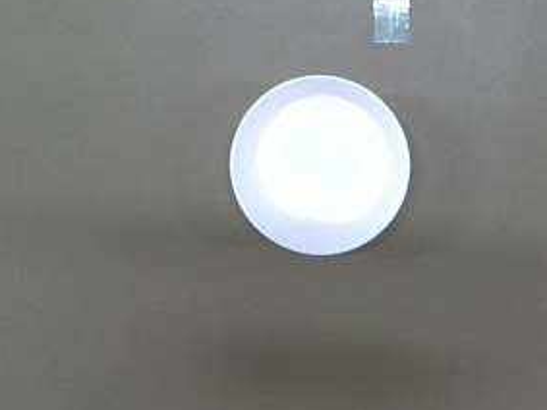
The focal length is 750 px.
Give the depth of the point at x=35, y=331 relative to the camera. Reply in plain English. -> Depth: 0.588 m.
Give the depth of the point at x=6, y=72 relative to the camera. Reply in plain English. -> Depth: 0.559 m.
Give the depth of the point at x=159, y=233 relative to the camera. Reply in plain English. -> Depth: 0.565 m.
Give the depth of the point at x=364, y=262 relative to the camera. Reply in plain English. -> Depth: 0.550 m.
